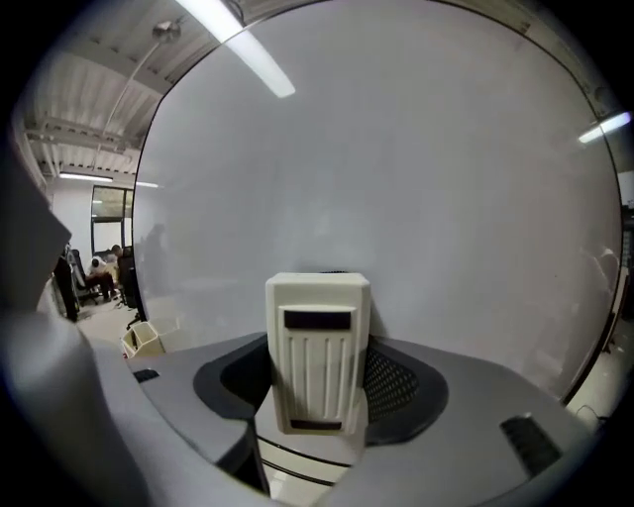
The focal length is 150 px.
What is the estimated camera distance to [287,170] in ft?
0.334

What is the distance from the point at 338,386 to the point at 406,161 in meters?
0.152

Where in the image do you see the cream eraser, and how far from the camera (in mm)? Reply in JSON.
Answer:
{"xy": [317, 347], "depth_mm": 74}

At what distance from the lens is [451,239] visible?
0.269 feet

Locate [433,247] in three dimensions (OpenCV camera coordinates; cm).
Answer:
(7.6, -0.4, 8.5)

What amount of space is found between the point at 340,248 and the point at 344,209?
0.086 ft

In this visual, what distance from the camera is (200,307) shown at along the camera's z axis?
13.7cm

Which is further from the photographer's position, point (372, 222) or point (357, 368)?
point (372, 222)

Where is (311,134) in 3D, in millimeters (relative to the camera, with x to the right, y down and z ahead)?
(-5, -90, 95)

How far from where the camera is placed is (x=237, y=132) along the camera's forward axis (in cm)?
10.8

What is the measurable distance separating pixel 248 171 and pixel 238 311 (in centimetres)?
12.5

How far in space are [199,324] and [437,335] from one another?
9.24 inches

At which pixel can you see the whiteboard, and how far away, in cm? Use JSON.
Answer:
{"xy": [396, 179], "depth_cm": 8.9}

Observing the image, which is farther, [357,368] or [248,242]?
[248,242]

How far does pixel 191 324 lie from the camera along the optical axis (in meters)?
0.142

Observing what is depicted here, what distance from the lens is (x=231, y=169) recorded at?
0.371ft

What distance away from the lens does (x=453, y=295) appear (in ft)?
0.267

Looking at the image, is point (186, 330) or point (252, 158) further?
point (186, 330)

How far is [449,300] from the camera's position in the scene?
0.270ft
